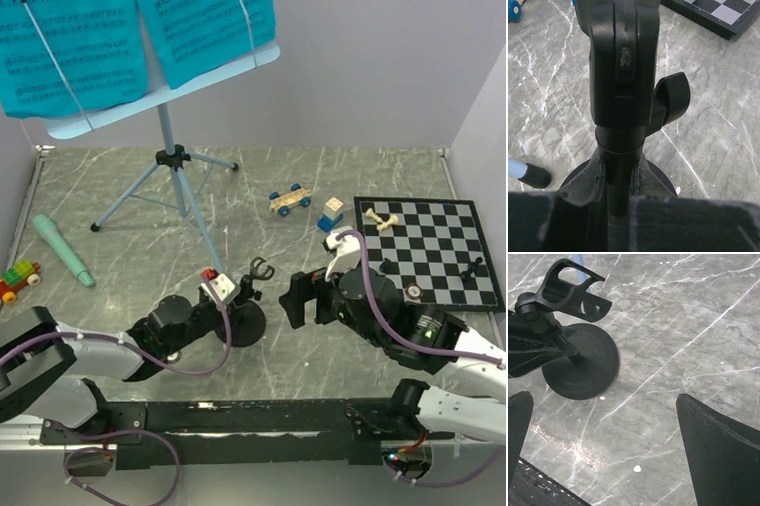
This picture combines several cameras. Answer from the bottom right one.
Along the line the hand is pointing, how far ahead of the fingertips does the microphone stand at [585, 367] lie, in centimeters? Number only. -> 15.1
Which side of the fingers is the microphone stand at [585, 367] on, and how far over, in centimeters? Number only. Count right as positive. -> -3.4
